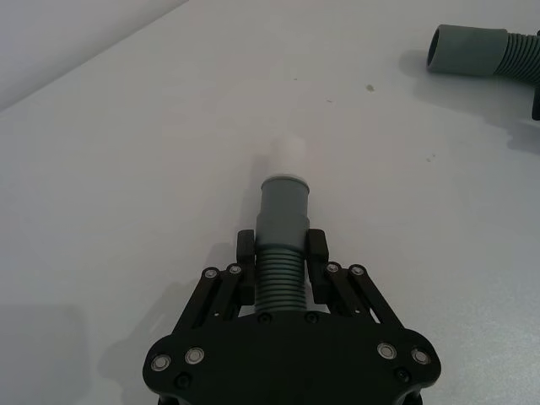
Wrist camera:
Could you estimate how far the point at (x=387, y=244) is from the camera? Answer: Approximately 17.0 centimeters.
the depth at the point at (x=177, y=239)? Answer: Approximately 16.8 centimeters.
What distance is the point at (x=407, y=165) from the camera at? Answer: Approximately 19.6 centimeters.
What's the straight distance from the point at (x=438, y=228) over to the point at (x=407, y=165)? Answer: Approximately 4.1 centimeters.
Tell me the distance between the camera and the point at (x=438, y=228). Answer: Approximately 17.8 centimeters.
